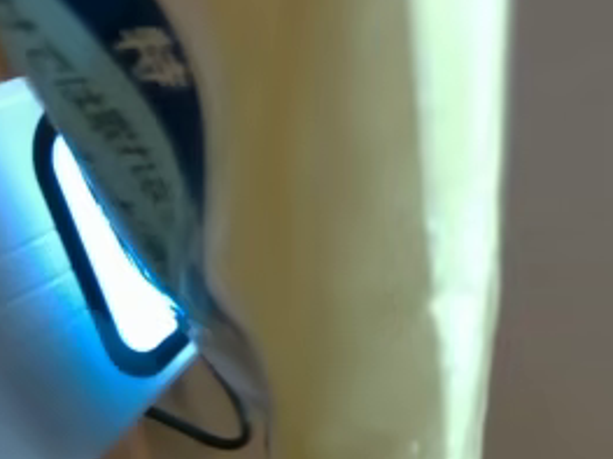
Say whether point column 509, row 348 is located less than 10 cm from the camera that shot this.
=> no
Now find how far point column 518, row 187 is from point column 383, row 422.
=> ~25.7 cm
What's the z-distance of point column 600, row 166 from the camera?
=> ~30.1 cm
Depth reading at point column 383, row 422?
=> ~6.5 cm
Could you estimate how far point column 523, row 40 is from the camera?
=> ~28.7 cm
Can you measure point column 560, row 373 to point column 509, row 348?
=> ~2.7 cm
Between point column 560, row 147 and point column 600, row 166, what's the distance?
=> ~1.9 cm
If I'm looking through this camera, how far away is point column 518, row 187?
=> ~30.7 cm
